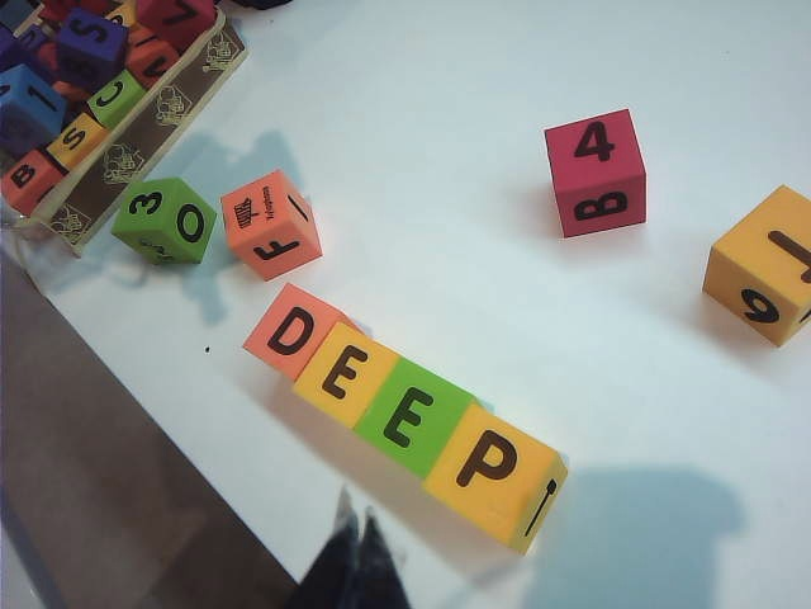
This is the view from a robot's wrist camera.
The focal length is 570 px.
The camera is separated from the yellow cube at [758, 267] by 28.3 cm.
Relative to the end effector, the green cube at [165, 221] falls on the left.
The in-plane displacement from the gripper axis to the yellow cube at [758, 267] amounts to 17.4 cm right and 5.1 cm down.
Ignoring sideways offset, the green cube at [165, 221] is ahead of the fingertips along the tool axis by 34.9 cm.
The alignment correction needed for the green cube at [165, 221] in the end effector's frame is 19.0 cm left and 9.9 cm down.
